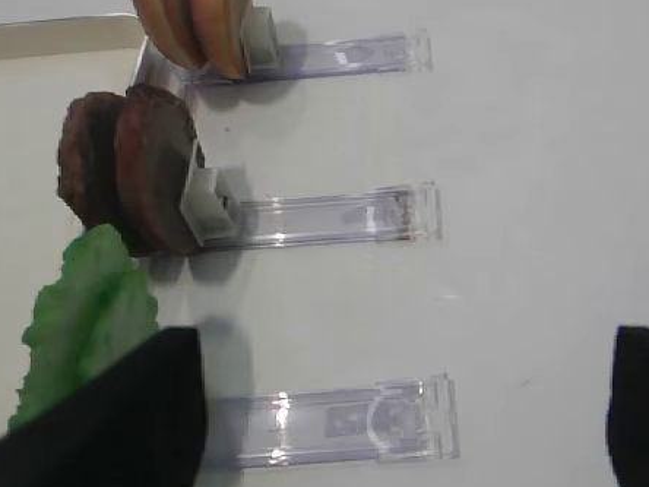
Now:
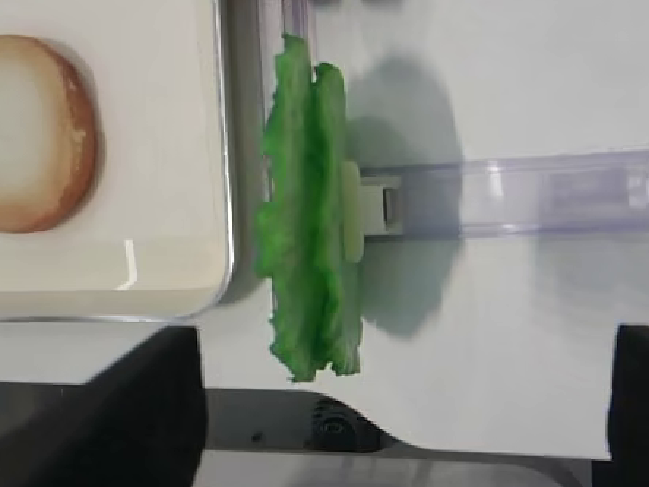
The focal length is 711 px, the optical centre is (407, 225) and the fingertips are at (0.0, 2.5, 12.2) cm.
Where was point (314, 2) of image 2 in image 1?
[155, 279]
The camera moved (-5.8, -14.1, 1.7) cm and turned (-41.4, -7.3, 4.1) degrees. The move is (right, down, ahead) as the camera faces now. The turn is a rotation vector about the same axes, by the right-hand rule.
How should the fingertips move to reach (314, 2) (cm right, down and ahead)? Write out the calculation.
In image 1: (155, 279)
Lens distortion: small
Without the rotation = (155, 279) rotated by (41.4, 7.3, -4.1) degrees = (195, -280)
Shift in y = -280 - 2 = -282 px
Pixels from centre = -280 - 225 = -505 px
Depth = (focal length × move down - pixels from centre × move ahead) / shift = (711 × (-14.1) - (-505) × 1.7) / (-282) = (-10025.1 - (-858.5)) / (-282) = -9166.6 / (-282) = 32.5 cm
Right of the camera = (x - centre x) × depth / focal length = (314 - 407) × 32.5 / 711 = -4.3 cm
Down from the camera = (y - centre y) × depth / focal length = (2 - 225) × 32.5 / 711 = -10.2 cm
From the fingertips = (right, down, depth) - fingertips = (-4.3, -10.2, 32.5) - (0.0, 2.5, 12.2) = (-4.3, -12.7, 20.3) cm
Would closing now pinch that exact spot? no
